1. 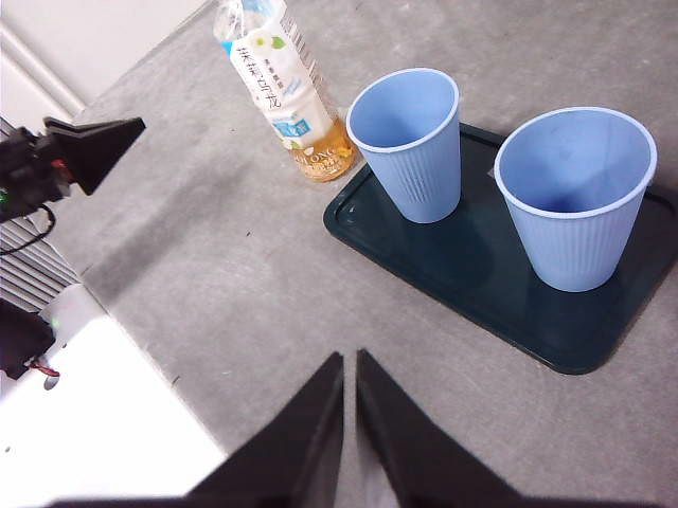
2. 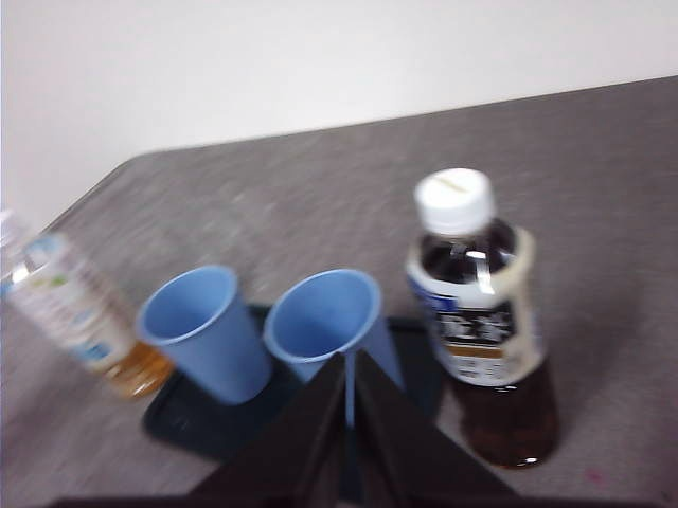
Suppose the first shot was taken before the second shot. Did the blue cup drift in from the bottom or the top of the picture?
the top
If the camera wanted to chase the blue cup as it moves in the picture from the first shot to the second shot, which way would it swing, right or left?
left
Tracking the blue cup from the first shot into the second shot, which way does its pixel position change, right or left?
left
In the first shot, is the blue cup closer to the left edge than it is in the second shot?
no
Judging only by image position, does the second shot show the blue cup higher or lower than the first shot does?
lower
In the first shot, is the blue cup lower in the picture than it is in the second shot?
no
